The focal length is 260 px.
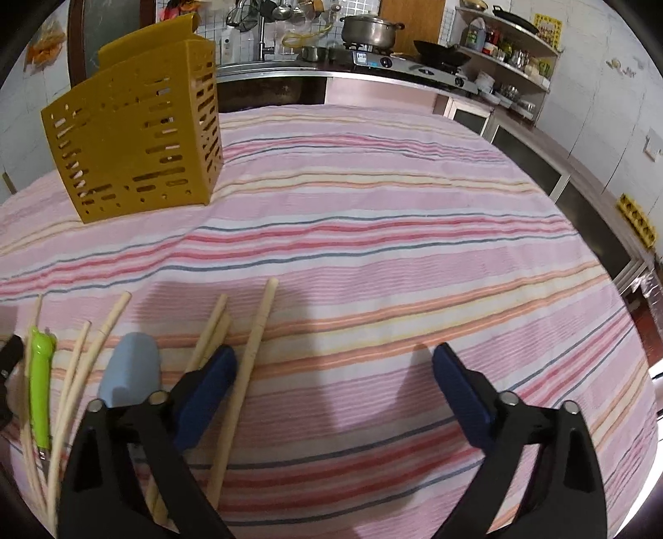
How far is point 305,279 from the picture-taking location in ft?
0.464

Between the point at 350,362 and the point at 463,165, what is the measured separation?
0.271 m

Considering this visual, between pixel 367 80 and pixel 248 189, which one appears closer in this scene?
pixel 248 189

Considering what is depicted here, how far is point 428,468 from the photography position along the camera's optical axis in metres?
0.085

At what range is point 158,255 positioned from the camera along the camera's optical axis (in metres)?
0.138

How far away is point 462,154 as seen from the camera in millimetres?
284

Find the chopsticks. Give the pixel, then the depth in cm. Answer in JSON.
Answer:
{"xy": [248, 368], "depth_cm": 10.8}

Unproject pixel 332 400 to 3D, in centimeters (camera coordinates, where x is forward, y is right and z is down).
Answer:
(10.3, 0.0, 5.7)

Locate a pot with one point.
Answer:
(373,30)

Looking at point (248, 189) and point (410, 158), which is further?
point (410, 158)

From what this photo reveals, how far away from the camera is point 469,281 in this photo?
0.493 ft

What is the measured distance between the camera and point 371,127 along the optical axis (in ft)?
0.953

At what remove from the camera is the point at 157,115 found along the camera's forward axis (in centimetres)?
11.7

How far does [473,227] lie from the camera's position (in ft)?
0.607

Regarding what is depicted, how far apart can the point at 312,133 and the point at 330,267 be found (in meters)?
0.193

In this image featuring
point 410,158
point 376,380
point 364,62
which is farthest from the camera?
point 364,62

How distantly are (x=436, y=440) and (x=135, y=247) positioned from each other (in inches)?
8.56

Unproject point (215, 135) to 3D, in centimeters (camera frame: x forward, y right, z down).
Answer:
(18.5, -10.3, -12.1)

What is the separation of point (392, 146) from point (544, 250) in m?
0.198
